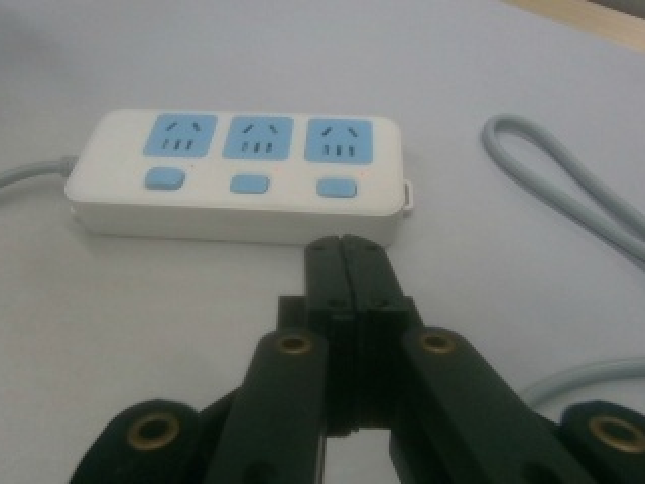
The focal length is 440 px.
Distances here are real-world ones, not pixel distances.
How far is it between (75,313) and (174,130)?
0.346 feet

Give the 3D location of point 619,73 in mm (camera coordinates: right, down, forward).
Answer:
(208, -118, 316)

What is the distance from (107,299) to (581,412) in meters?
0.200

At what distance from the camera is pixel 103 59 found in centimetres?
31.8

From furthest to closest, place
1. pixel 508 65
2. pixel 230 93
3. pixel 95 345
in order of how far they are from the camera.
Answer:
pixel 508 65
pixel 230 93
pixel 95 345

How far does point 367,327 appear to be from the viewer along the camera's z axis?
8.3 centimetres

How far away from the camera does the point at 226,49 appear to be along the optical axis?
1.070ft

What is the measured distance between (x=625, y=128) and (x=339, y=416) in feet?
0.960

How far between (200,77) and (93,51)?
0.094 m

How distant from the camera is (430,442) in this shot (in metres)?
0.063

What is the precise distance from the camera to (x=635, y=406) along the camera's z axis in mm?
183

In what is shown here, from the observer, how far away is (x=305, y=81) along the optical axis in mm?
305

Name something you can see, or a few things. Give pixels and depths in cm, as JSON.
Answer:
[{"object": "power strip", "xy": [238, 174], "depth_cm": 21.3}]

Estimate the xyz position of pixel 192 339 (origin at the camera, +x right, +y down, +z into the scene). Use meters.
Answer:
(-0.059, 0.044, 0.194)

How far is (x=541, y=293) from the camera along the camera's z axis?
0.696 feet

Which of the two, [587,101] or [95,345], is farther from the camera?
[587,101]

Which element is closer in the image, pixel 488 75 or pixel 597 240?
pixel 597 240

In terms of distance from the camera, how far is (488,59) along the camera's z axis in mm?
323
